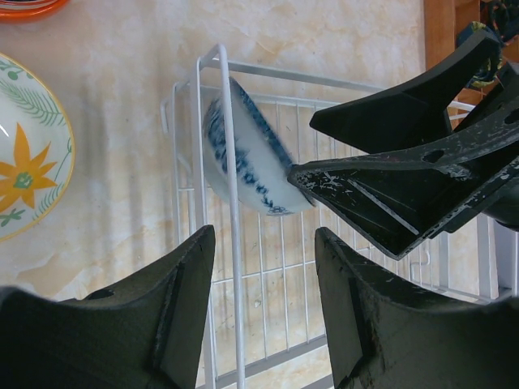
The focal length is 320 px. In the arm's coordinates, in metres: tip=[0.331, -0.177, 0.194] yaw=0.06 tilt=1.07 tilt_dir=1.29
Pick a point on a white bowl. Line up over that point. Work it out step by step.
White bowl: at (263, 162)
Where the gripper would land: (169, 230)
Offset right in the image ≈ 0.022 m
Offset up in the image ≈ 0.044 m
Image right, in the arm's axes = (cos(yaw), sin(yaw)) = (cos(0.06), sin(0.06)) = (0.998, 0.060)
Image up, in the arm's axes = (-sin(yaw), cos(yaw)) = (-0.060, 0.998)
Move = offset right · image right + offset up · image up = 0.022 · (0.998, 0.060) + 0.044 · (-0.060, 0.998) = (0.019, 0.045) m
New position = tip + move = (0.331, -0.177) + (0.019, 0.045) = (0.350, -0.132) m
Distance to move = √(0.019² + 0.045²) = 0.049 m
Lined up to begin with (within 0.02 m)? 0.049 ≥ 0.02, so no
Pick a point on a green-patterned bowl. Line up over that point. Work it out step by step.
Green-patterned bowl: at (36, 137)
Where the gripper would land: (169, 230)
Offset right in the image ≈ -0.106 m
Offset up in the image ≈ 0.067 m
Image right, in the arm's axes = (cos(yaw), sin(yaw)) = (cos(0.06), sin(0.06)) = (0.998, 0.060)
Image up, in the arm's axes = (-sin(yaw), cos(yaw)) = (-0.060, 0.998)
Move = offset right · image right + offset up · image up = -0.106 · (0.998, 0.060) + 0.067 · (-0.060, 0.998) = (-0.110, 0.061) m
New position = tip + move = (0.331, -0.177) + (-0.110, 0.061) = (0.221, -0.116) m
Distance to move = √((-0.110)² + 0.061²) = 0.126 m
Lined up to begin with (within 0.02 m)? 0.126 ≥ 0.02, so no
